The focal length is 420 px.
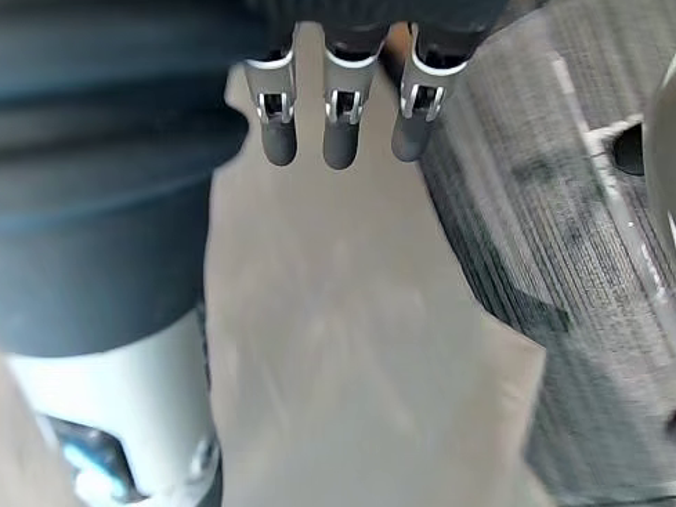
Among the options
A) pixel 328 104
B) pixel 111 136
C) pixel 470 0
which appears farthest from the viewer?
pixel 328 104

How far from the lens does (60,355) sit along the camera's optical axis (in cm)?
5.8

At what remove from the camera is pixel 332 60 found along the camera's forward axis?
0.14 meters

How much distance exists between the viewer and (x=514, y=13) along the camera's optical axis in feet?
1.85

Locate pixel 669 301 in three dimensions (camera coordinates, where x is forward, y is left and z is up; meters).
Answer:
(0.537, -0.410, -0.060)

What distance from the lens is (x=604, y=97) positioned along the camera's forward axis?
0.53 metres

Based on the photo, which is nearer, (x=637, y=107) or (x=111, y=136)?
(x=111, y=136)

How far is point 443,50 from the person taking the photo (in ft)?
0.37

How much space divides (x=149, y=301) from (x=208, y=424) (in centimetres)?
2.9

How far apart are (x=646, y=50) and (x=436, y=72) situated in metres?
0.54

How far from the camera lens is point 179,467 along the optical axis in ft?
0.23

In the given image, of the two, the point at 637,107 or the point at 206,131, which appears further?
the point at 637,107

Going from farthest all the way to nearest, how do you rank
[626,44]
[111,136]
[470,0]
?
[626,44] > [470,0] > [111,136]

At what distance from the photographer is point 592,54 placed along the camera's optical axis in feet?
1.74

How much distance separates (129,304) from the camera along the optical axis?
58 millimetres

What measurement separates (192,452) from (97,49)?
63 mm

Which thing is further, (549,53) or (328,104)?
(549,53)

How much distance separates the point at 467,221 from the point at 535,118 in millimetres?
161

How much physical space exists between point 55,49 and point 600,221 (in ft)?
2.07

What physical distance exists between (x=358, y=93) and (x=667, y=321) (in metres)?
0.58

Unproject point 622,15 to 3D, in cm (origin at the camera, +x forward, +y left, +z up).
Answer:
(50.9, -33.5, 28.0)

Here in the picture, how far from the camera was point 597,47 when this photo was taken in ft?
1.72

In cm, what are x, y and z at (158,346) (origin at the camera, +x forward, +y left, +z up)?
(6.3, 2.8, -1.4)
